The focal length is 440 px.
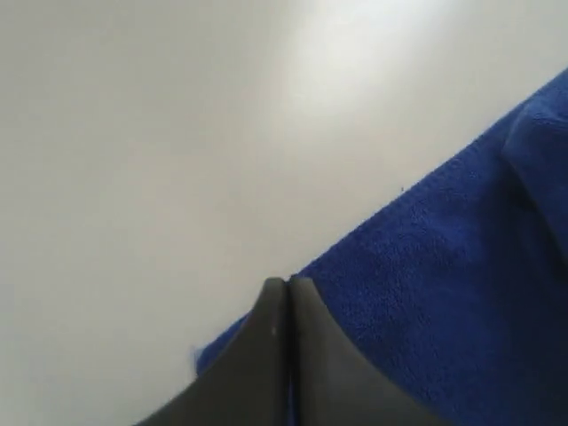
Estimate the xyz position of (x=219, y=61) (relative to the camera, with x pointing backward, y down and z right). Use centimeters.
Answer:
(-20.2, -6.1, -2.9)

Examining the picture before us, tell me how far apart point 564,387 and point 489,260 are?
0.050m

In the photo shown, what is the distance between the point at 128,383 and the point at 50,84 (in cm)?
11.9

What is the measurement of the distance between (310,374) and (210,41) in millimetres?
172

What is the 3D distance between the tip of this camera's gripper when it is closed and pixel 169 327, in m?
0.049

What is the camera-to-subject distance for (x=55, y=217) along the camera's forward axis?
155mm

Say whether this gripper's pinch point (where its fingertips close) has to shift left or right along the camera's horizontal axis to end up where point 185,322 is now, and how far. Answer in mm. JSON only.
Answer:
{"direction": "left", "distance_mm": 35}

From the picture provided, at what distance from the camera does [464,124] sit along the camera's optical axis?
8.42 inches

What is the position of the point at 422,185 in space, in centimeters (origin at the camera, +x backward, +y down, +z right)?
(-19.1, -0.4, 6.1)

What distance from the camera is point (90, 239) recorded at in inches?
6.08

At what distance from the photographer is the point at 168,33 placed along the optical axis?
7.98 inches

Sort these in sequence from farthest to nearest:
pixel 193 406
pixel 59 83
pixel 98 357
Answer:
1. pixel 59 83
2. pixel 98 357
3. pixel 193 406

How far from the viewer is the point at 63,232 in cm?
15.3

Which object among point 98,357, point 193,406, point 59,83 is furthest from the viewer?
point 59,83

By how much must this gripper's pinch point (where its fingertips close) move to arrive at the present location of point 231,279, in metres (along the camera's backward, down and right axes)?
(-0.038, -0.001, -0.020)

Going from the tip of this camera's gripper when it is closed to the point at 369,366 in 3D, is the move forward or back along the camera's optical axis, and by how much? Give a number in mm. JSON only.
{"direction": "back", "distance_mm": 45}

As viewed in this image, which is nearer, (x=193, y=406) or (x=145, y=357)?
(x=193, y=406)

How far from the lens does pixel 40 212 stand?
0.155 meters

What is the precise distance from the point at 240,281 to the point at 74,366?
0.058 meters

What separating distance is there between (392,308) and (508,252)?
2.34 inches

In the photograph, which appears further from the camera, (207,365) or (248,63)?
(248,63)

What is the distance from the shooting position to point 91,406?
0.131 m

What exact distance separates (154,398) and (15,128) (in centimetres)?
11.1

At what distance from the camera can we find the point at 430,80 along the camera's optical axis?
22.4 centimetres

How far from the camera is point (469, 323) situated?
16.3 cm

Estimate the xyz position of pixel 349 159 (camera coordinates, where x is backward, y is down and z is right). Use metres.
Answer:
(-0.192, -0.015, 0.029)

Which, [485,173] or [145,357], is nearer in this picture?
[145,357]
